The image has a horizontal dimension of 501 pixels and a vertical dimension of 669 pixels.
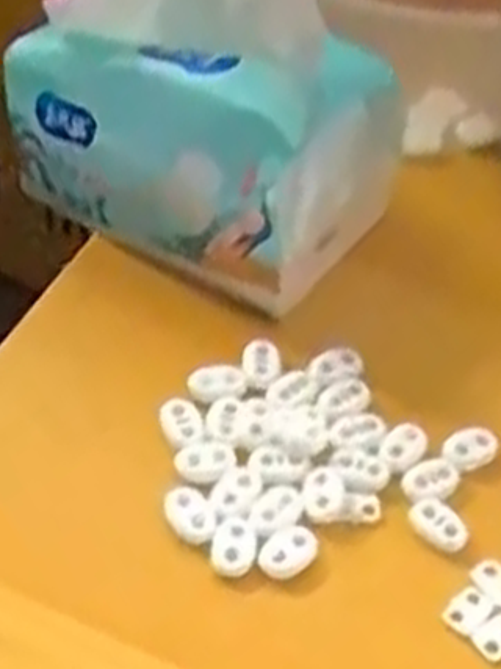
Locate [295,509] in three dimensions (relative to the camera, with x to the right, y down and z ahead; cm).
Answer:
(1.6, 6.2, 41.8)

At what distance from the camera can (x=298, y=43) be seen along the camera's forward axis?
1.512 ft

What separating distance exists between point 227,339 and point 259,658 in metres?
0.135

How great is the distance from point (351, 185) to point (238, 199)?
0.053 m

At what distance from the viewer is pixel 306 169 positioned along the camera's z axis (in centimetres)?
45.4

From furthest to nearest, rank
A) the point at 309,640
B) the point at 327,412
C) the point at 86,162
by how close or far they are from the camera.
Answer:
the point at 86,162, the point at 327,412, the point at 309,640

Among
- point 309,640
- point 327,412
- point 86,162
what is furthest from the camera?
point 86,162

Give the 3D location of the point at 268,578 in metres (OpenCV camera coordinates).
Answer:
(0.006, 0.084, 0.401)

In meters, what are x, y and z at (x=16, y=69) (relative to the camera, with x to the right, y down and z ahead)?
(-0.095, -0.107, 0.490)

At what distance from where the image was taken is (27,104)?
49.4 centimetres

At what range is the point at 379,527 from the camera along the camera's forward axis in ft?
1.384

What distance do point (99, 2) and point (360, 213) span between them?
0.444ft

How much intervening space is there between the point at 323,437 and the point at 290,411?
16mm

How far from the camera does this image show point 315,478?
0.425 meters

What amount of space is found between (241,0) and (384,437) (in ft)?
0.580

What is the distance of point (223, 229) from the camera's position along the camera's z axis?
1.538 feet

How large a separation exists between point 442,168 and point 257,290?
0.435 feet

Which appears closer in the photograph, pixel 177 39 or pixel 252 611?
pixel 252 611

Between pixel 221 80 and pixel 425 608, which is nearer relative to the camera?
pixel 425 608

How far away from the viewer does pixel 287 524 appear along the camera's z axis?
1.350 feet

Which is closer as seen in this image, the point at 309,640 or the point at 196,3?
the point at 309,640

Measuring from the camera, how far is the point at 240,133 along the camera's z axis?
1.489ft

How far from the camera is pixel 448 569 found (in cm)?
41.2
